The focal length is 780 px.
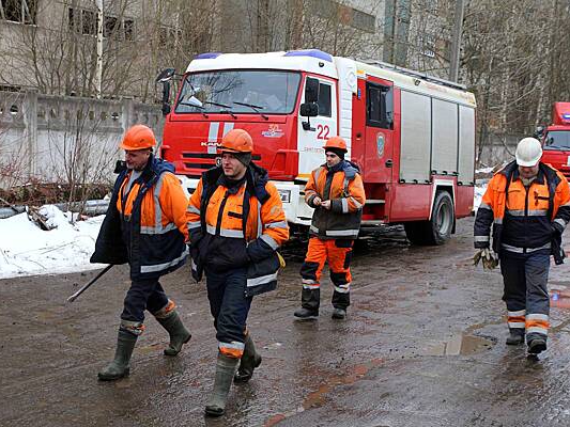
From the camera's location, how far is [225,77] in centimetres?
1136

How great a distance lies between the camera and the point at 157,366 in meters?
6.00

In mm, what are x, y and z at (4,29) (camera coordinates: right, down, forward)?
(-8178, -5384, 22633)

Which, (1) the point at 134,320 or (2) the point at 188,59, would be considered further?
(2) the point at 188,59

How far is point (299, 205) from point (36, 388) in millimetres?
5736

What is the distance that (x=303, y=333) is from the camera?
7251 millimetres

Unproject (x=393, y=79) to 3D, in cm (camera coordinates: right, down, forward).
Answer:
(179, -222, 1286)

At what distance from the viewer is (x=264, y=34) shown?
900 inches

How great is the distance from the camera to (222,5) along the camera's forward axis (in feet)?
75.7

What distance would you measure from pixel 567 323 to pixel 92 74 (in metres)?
15.0

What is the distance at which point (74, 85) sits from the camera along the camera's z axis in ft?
65.9

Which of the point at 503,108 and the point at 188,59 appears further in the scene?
the point at 503,108

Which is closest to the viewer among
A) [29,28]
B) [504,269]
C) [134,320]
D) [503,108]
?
[134,320]

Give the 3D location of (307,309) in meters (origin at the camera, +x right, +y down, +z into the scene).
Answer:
(0.23, 0.96, 7.79)

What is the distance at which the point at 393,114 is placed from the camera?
12.8 meters

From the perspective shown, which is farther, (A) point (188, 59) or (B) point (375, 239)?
(A) point (188, 59)

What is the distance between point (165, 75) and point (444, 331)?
6.09 m

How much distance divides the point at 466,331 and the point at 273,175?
13.1 feet

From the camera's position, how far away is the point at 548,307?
669cm

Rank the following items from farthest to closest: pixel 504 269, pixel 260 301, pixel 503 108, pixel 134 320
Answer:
pixel 503 108, pixel 260 301, pixel 504 269, pixel 134 320

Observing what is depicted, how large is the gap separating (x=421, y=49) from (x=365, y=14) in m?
4.54

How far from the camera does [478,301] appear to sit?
9050 mm

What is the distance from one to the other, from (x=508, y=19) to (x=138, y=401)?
28.1 meters
